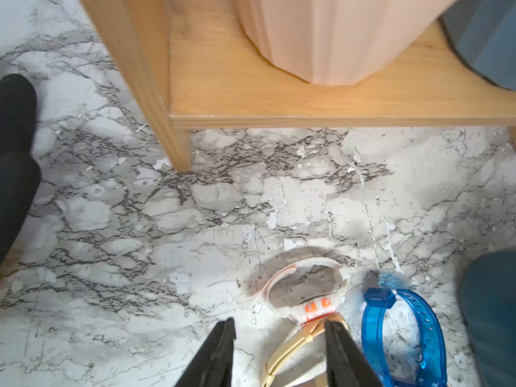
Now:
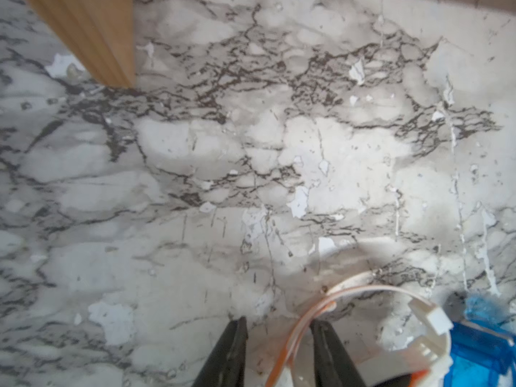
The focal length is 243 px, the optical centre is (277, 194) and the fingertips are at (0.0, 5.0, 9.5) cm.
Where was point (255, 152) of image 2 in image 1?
[248, 196]
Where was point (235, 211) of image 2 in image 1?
[239, 226]
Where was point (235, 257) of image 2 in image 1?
[239, 250]
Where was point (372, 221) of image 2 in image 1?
[314, 229]
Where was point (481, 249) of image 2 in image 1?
[386, 244]
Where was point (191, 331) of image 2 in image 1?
[217, 288]
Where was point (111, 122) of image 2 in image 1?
[180, 187]
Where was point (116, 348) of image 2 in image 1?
[181, 295]
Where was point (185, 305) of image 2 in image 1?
[214, 274]
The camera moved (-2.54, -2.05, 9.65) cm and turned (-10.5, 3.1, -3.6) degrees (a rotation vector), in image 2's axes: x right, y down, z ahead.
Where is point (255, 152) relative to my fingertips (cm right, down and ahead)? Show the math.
Match in image 1: (248, 196)
Lens distortion: small
With the camera's turn undone = (248, 196) rotated by (10.5, -3.1, 3.6) degrees = (235, 149)
Parallax in x = 235 - 255 = -20 px
Pixels from centre = 235 - 277 = -42 px
Depth = (focal length · move right - pixels from centre · move ahead) / parallax = (243 · (-2.54) - (-42) · 9.65) / (-20) = (-617.22 - (-405.3)) / (-20) = -211.92 / (-20) = 10.6 cm
Right of the camera = (x - centre x) · depth / focal length = (255 - 277) · 10.6 / 243 = -1.0 cm
Down from the camera = (y - centre y) · depth / focal length = (152 - 194) · 10.6 / 243 = -1.8 cm
Offset = (right, down, depth) - fingertips = (-1.0, -1.8, 10.6) - (0.0, 5.0, 9.5) = (-1.0, -6.8, 1.1) cm
Between the fingers? no
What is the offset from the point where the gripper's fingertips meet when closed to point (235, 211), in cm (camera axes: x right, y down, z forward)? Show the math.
Match in image 1: (239, 226)
Lens distortion: small, but non-square pixels can throw off triangulation
Estimated depth ≈ 10.1 cm
Right of the camera = (x - centre x) · depth / focal length = (235 - 277) · 10.1 / 243 = -1.7 cm
Down from the camera = (y - centre y) · depth / focal length = (211 - 194) · 10.1 / 243 = 0.7 cm
Offset = (right, down, depth) - fingertips = (-1.7, 0.7, 10.1) - (0.0, 5.0, 9.5) = (-1.7, -4.3, 0.6) cm
Between the fingers? no
